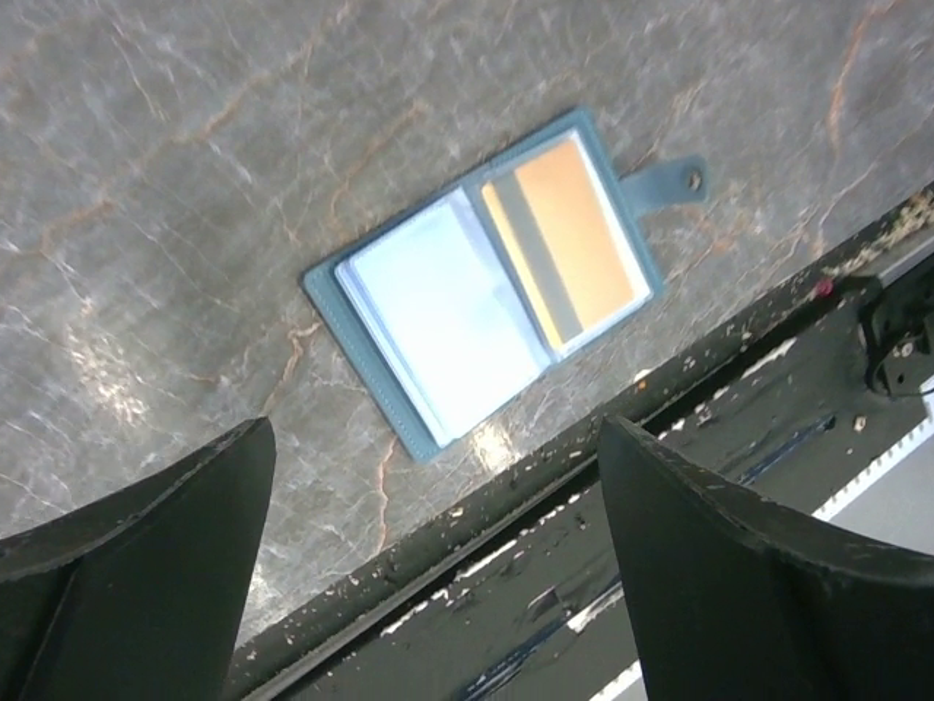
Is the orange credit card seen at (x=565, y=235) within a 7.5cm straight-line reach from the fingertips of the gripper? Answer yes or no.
no

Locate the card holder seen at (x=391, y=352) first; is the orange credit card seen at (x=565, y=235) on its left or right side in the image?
right

